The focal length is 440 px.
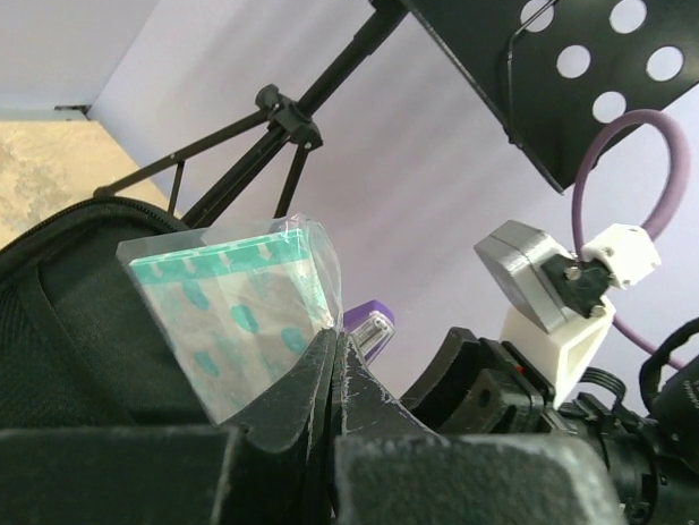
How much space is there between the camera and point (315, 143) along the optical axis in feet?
1.442

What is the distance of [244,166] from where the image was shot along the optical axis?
1.339 ft

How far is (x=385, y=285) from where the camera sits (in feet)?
2.180

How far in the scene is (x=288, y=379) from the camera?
10.1 cm

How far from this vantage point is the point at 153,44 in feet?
2.135

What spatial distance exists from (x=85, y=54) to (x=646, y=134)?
0.739 metres

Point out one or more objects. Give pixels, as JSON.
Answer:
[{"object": "clear plastic bag", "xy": [235, 304]}]

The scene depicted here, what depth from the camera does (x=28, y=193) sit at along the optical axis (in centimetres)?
51.6

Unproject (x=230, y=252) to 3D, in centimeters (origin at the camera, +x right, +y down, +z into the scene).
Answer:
(-3.7, -0.3, 14.0)

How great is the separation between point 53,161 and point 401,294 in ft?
1.640

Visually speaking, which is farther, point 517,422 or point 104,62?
point 104,62

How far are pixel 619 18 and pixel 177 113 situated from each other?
58.0cm

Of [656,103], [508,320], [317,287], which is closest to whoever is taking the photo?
[317,287]

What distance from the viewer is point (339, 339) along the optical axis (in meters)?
0.134

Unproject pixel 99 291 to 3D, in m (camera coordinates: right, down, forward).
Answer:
(-0.110, 0.013, 0.196)

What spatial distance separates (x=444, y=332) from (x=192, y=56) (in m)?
0.547

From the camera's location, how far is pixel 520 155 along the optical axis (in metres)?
0.560

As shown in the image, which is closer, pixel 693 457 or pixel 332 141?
pixel 693 457
